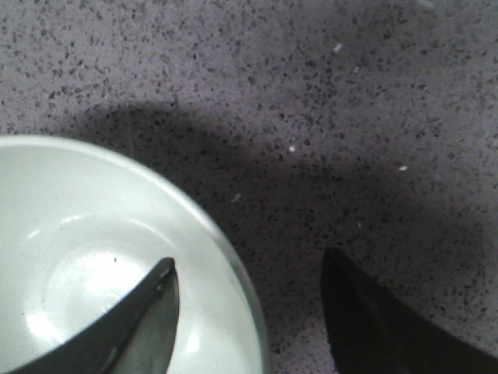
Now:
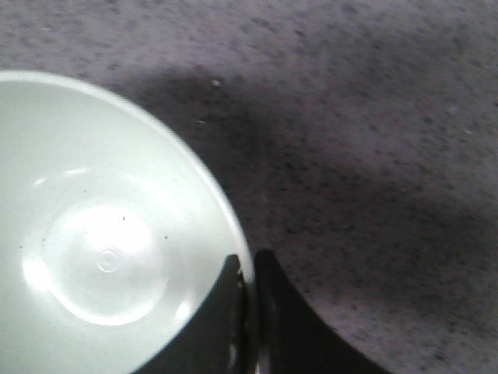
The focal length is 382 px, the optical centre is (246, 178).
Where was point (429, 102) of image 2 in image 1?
[307, 40]
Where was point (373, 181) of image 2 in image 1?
[256, 141]
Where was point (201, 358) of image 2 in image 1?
on the gripper
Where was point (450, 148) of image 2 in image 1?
[337, 91]
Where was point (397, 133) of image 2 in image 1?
[276, 81]
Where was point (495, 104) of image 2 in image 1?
[381, 33]
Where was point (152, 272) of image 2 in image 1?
out of view
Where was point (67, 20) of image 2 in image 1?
out of view
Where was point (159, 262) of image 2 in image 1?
out of view
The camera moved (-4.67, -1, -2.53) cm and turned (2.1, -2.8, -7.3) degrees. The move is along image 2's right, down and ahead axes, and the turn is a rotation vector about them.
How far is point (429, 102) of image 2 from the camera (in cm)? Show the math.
Match in image 1: (307, 40)
Lens distortion: small
Without the rotation = (307, 40) rotated by (-2.1, 2.8, 7.3) degrees = (342, 64)
Shift in x = 342 − 429 = -87 px
Pixels from centre = 342 − 246 = 96 px
Depth = (focal length × move right − pixels from centre × move ahead) ÷ shift = (382 × (-4.67) − 96 × (-2.53)) ÷ (-87) = (-1783.94 − (-242.88)) ÷ (-87) = -1541.06 ÷ (-87) = 17.7 cm
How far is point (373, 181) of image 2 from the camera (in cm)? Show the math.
Match in image 1: (256, 141)
Lens distortion: small
Without the rotation = (256, 141) rotated by (-2.1, 2.8, 7.3) degrees = (278, 158)
Shift in x = 278 − 373 = -95 px
Pixels from centre = 278 − 246 = 32 px
Depth = (focal length × move right − pixels from centre × move ahead) ÷ shift = (382 × (-4.67) − 32 × (-2.53)) ÷ (-95) = (-1783.94 − (-80.96)) ÷ (-95) = -1702.98 ÷ (-95) = 17.9 cm
